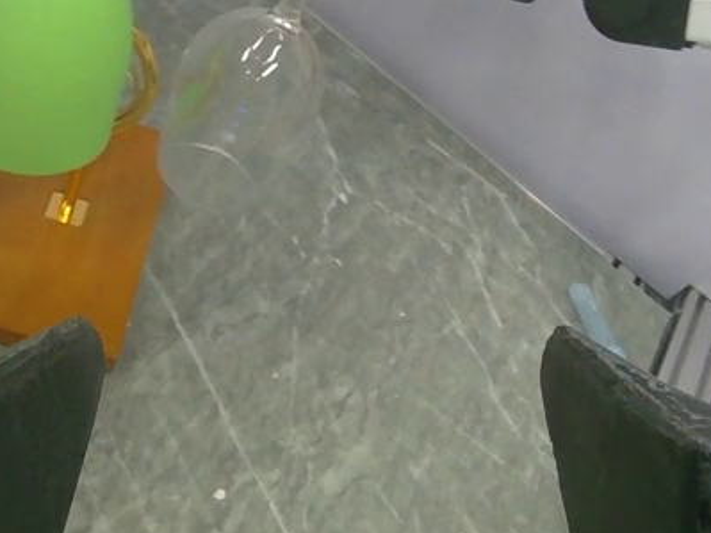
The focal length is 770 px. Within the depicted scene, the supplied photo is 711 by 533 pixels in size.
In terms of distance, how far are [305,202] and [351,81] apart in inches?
7.89

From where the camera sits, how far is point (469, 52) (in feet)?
2.716

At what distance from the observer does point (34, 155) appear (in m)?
0.321

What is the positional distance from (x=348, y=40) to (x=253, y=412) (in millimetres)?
529

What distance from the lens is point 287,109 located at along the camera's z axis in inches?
13.14

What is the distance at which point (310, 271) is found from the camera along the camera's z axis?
617 mm

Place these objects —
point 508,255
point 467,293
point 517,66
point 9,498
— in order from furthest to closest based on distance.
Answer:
point 517,66 → point 508,255 → point 467,293 → point 9,498

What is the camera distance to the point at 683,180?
77.8cm

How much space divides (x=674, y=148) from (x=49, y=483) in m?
0.756

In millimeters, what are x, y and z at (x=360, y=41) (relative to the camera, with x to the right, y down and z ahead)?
(6, -263, 892)

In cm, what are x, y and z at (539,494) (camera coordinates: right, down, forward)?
(13.8, 17.1, 58.2)

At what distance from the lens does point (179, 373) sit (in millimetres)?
513

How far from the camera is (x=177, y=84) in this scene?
33.4 cm

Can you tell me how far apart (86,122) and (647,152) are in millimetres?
620

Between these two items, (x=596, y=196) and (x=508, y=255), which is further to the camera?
(x=596, y=196)

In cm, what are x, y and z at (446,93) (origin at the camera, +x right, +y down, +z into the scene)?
(10.3, -19.6, 86.9)

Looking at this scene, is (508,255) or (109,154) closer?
(109,154)

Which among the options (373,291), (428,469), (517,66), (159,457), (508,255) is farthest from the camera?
(517,66)

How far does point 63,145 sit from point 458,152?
1.771 feet

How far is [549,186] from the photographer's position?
0.860 m

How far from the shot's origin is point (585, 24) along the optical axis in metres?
0.748

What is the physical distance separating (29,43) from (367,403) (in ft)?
1.180

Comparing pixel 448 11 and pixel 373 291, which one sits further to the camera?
pixel 448 11
